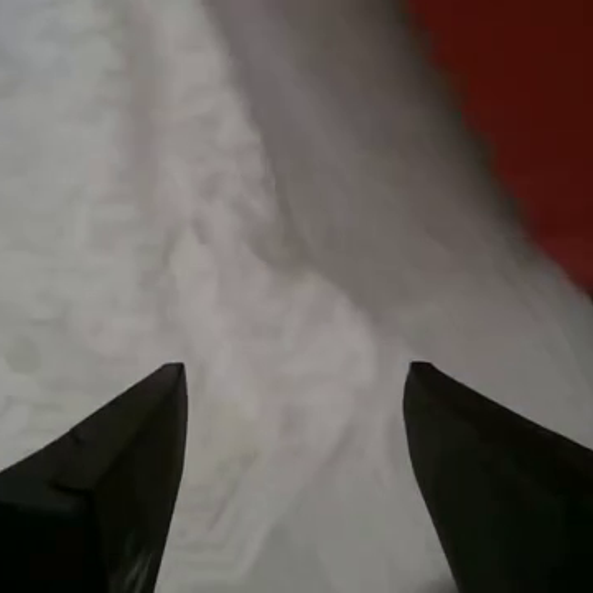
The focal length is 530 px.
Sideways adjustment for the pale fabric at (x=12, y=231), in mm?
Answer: left: 115
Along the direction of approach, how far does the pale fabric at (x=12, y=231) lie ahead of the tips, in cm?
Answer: 13.8
